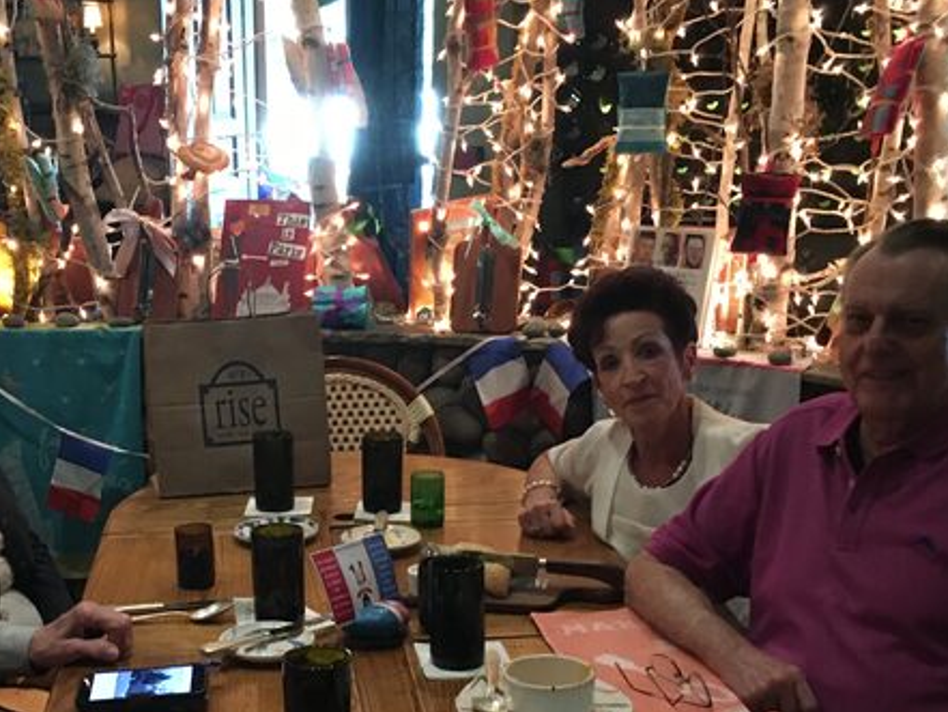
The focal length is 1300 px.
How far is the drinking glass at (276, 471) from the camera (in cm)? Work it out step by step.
Opposite edges: (273, 429), (275, 514)
Actual size ≈ 14.6 cm
Size in pixels = √((275 − 273)² + (514 − 429)²) = 85 px
Distance from the camera = focal length × actual size / size in pixels = 1300 × 14.6 / 85 = 223.3 cm
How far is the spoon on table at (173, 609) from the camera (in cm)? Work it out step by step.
Opposite edges: (115, 609), (230, 609)
Actual size ≈ 16.2 cm
Size in pixels = 230 − 115 = 115 px
Distance from the camera = focal length × actual size / size in pixels = 1300 × 16.2 / 115 = 183.1 cm
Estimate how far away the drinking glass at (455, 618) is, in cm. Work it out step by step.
Opposite edges: (451, 551), (451, 671)
Actual size ≈ 14.4 cm
Size in pixels = 671 − 551 = 120 px
Distance from the camera = focal length × actual size / size in pixels = 1300 × 14.4 / 120 = 156.0 cm
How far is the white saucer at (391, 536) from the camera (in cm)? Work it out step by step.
Opposite edges: (340, 540), (421, 540)
Actual size ≈ 13.2 cm
Size in pixels = 421 − 340 = 81 px
Distance from the camera = focal length × actual size / size in pixels = 1300 × 13.2 / 81 = 211.9 cm
